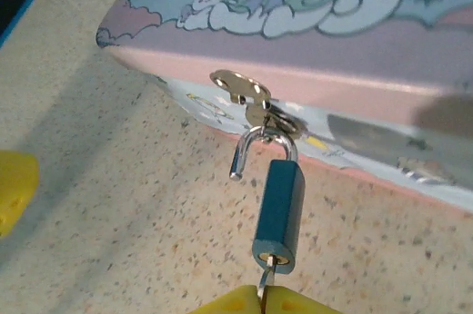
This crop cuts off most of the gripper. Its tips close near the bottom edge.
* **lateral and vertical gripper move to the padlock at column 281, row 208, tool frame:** right by 0.2 inches; up by 0.9 inches
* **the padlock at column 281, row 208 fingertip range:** 1 inch
